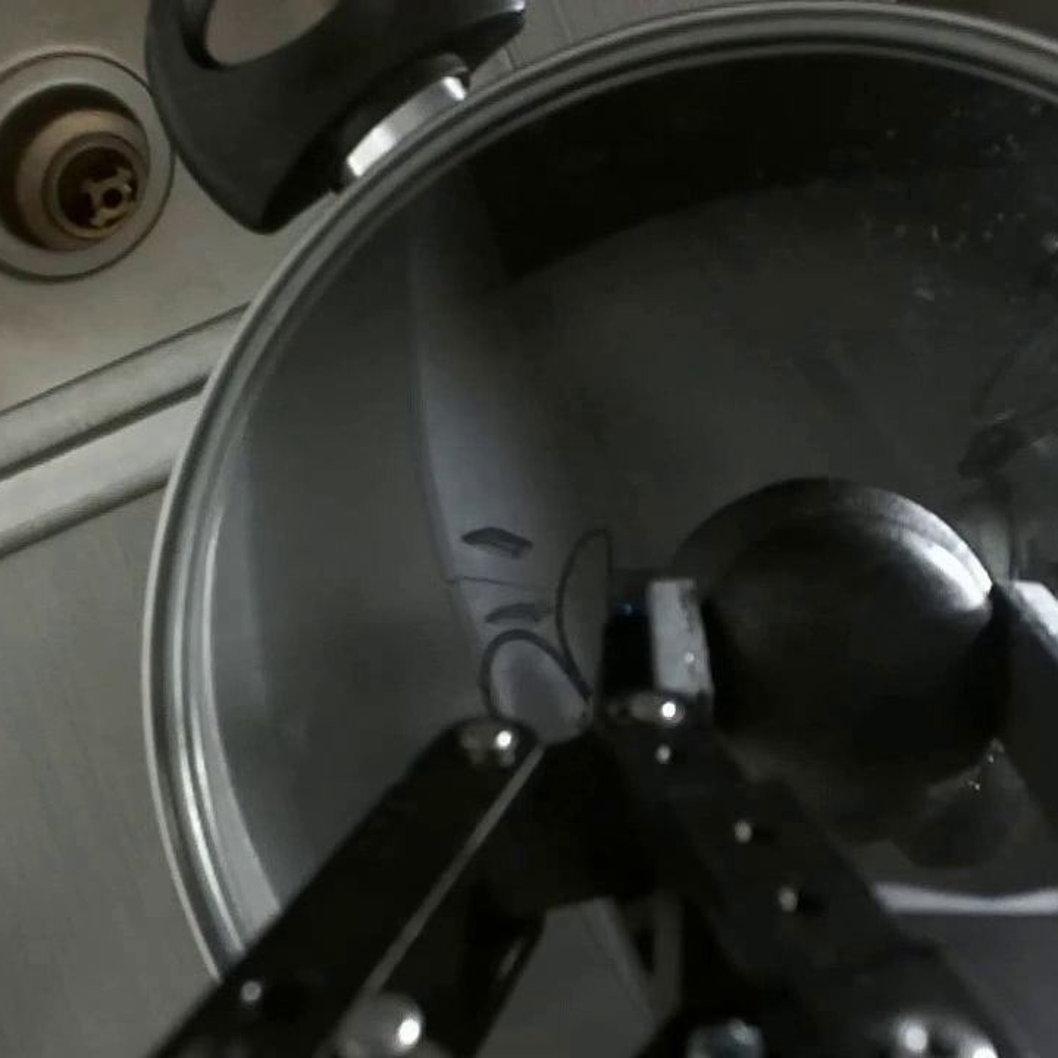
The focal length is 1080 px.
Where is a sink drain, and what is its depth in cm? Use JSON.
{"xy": [62, 149], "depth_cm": 55.9}
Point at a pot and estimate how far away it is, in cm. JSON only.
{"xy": [807, 240], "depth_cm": 22.9}
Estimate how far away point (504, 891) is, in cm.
11.6
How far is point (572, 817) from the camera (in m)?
0.12
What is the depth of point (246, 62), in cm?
24.8
